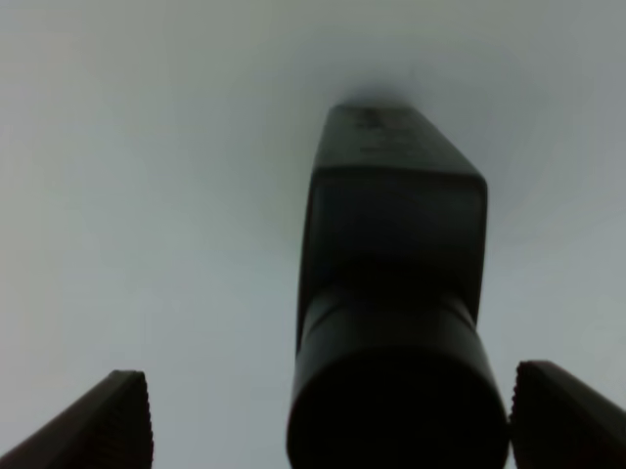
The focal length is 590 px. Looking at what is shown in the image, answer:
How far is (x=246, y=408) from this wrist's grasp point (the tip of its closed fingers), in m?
0.129

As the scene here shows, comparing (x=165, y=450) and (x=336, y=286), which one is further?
(x=165, y=450)

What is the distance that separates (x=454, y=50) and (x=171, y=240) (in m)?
0.120

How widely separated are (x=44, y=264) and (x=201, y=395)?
0.079m

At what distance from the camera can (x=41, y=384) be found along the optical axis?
0.788 ft

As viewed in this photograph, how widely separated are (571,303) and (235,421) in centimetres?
14.0

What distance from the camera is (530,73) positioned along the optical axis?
199mm

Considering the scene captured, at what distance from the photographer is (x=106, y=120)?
0.207 metres

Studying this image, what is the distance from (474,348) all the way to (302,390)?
1.06 inches

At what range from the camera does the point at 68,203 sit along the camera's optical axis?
8.52 inches

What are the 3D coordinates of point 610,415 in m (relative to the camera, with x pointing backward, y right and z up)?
(-0.094, 0.046, -0.028)

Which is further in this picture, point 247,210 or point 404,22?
point 247,210

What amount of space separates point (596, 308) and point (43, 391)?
0.218 metres

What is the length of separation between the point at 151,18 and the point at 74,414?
0.141 metres

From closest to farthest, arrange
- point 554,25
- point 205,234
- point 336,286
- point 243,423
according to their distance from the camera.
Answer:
point 336,286 → point 554,25 → point 205,234 → point 243,423

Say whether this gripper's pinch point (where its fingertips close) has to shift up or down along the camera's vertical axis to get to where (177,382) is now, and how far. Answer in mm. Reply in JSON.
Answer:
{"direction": "down", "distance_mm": 28}

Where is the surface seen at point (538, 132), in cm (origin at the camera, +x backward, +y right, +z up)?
(-20.5, 7.6, 3.7)

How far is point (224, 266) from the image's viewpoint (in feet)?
0.732

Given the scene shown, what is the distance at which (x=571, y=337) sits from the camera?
0.229 meters

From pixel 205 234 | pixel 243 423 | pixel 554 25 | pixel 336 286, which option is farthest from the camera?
pixel 243 423

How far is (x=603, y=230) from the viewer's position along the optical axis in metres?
0.215

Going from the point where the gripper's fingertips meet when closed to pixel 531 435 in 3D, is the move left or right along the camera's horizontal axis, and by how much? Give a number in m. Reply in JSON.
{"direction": "right", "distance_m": 0.038}

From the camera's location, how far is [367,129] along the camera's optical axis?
0.154m

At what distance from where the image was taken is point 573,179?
21.0cm

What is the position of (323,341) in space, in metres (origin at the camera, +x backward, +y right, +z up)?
(-0.094, 0.001, -0.016)

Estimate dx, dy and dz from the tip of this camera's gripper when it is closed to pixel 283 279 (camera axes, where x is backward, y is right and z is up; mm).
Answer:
(-100, -17, 14)

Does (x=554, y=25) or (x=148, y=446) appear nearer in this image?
(x=148, y=446)
